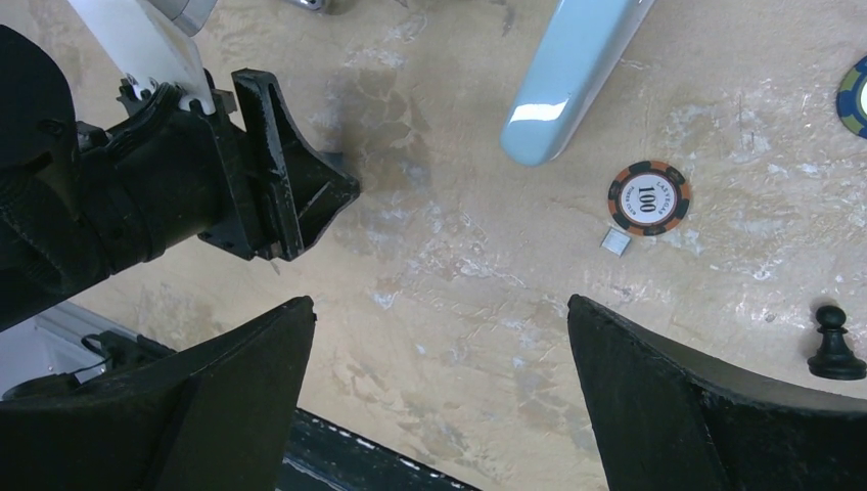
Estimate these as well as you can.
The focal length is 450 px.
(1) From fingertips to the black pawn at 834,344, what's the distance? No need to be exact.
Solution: 19 centimetres.
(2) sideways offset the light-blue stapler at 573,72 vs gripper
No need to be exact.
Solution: Right 6 centimetres.
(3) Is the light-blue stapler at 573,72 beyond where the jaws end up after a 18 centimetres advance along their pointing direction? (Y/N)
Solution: N.
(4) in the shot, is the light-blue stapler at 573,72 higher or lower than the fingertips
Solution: Higher.
